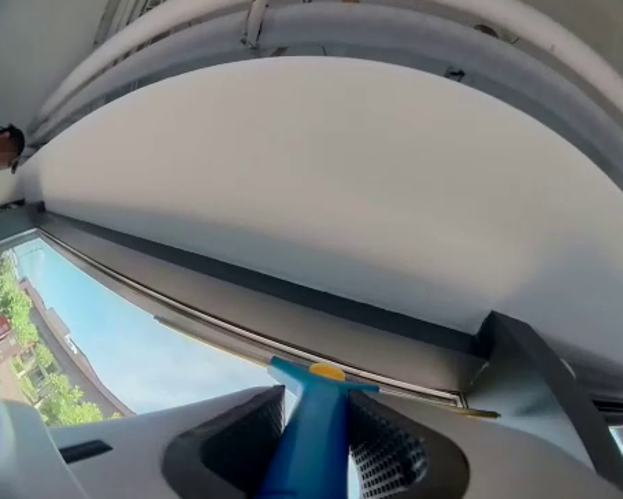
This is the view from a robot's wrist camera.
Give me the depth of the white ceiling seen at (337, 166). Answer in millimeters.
227 millimeters.
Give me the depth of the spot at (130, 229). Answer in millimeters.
359 millimeters.
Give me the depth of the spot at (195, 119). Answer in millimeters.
261 millimeters.
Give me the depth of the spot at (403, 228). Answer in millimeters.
222 millimeters.
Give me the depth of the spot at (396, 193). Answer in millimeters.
217 millimeters.
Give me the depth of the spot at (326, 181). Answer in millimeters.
235 millimeters.
